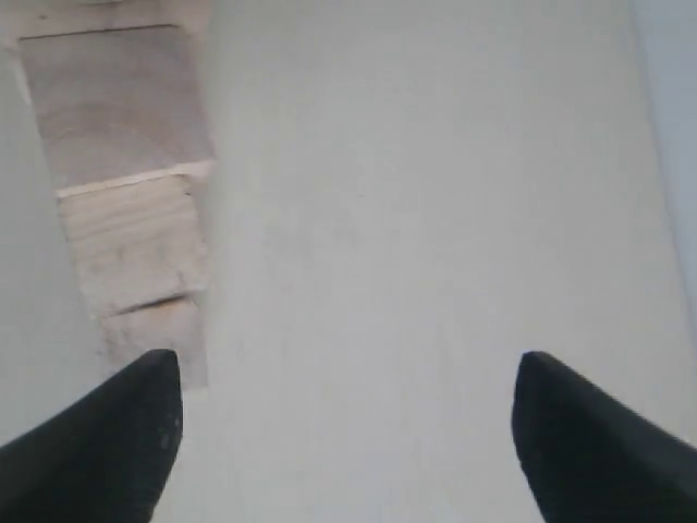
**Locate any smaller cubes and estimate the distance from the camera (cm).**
[136, 244], 22.1 cm

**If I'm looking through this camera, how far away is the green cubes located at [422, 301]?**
The camera can't see the green cubes from here.

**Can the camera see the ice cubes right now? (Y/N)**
N

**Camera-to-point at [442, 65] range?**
34.6 cm

